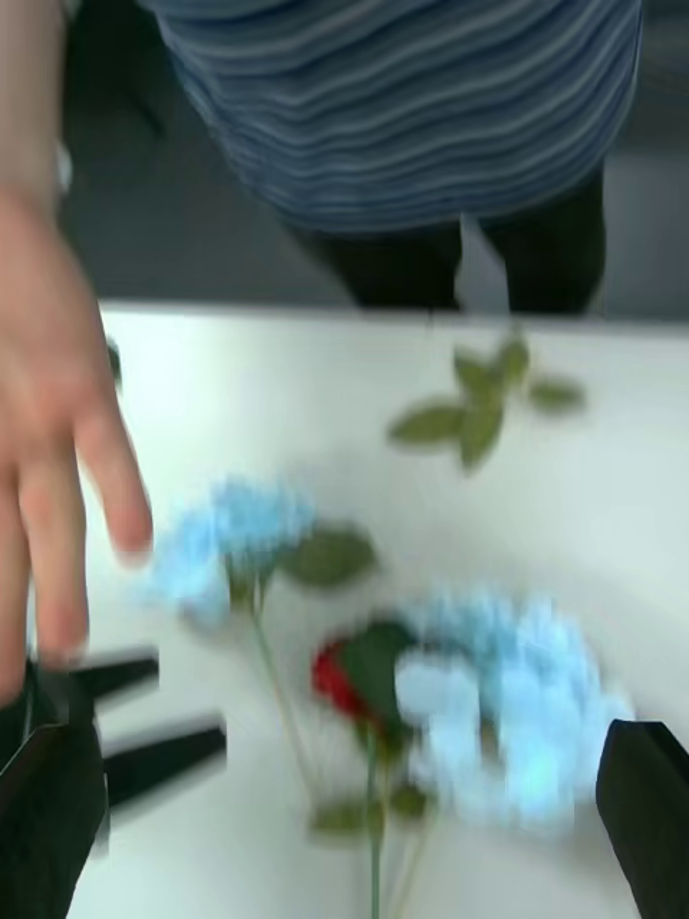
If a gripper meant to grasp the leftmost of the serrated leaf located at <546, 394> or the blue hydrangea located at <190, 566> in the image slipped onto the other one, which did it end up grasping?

the serrated leaf

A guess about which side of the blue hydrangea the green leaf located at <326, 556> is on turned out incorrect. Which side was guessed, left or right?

left

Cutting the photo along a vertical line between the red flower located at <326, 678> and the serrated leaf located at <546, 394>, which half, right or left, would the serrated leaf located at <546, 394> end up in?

right

